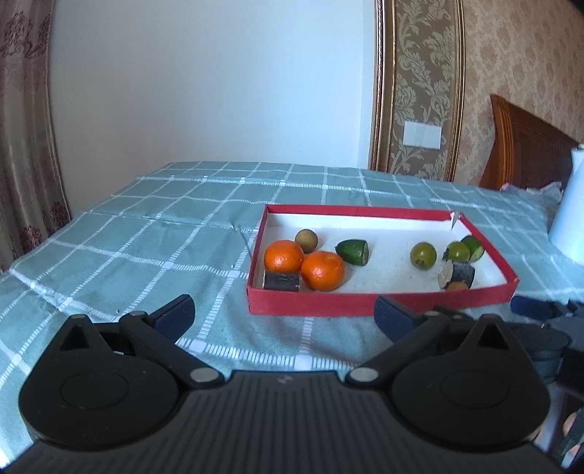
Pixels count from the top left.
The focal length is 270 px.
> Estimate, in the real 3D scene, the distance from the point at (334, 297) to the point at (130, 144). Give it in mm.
approx. 945mm
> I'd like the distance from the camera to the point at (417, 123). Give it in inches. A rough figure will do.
approx. 33in
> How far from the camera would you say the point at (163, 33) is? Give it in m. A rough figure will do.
approx. 0.68m
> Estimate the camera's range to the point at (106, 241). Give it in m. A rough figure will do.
approx. 0.35m
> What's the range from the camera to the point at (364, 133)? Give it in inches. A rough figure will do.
approx. 35in
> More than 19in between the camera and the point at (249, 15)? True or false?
true
